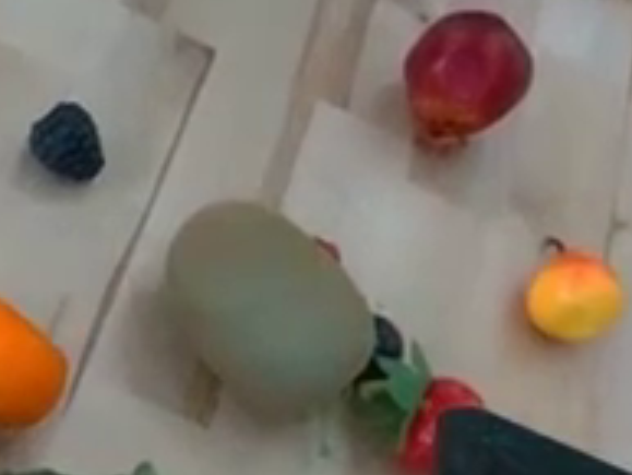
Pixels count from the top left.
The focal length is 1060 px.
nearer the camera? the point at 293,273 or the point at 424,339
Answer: point at 293,273
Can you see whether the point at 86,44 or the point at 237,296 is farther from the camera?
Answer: point at 86,44
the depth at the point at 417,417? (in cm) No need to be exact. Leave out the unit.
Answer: 35
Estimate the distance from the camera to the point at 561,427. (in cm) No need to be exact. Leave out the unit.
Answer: 40
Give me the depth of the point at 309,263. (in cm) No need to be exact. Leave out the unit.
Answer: 34
